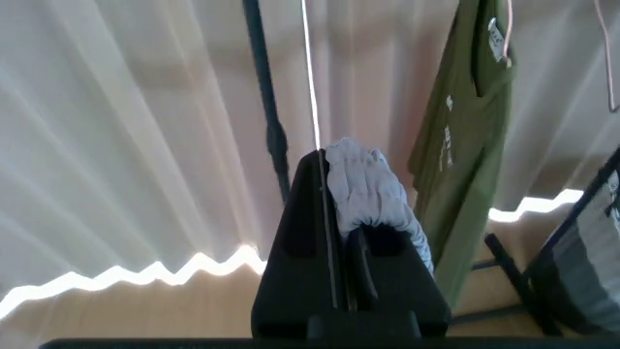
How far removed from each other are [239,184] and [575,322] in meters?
0.99

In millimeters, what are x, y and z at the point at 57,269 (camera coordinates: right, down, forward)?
(-847, 317, 1047)

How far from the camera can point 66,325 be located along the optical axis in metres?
1.05

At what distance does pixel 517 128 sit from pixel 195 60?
839 millimetres

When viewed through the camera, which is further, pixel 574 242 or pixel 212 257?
pixel 212 257

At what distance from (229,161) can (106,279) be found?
0.76 m

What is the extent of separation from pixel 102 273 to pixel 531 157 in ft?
4.85

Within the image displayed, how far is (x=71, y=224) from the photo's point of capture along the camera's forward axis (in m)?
0.89

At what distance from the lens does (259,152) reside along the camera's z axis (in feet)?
2.61

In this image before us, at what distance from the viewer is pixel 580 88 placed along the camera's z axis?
30.90 inches

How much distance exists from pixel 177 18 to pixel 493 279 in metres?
1.16

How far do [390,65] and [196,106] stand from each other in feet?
1.41

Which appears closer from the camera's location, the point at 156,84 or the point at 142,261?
the point at 156,84

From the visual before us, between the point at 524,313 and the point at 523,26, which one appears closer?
the point at 523,26

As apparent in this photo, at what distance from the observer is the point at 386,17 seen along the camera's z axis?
605 mm

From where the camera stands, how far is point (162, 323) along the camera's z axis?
102.9 cm

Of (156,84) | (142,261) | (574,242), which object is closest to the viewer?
(156,84)

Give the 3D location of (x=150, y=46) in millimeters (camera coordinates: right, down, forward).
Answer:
(-288, -236, 570)

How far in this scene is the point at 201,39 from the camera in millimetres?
571

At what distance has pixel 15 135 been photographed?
2.169 feet

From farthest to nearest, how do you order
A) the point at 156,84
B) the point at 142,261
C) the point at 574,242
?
the point at 142,261 > the point at 574,242 > the point at 156,84

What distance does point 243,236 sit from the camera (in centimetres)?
104.3

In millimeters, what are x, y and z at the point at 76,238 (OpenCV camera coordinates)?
(-704, 194, 941)
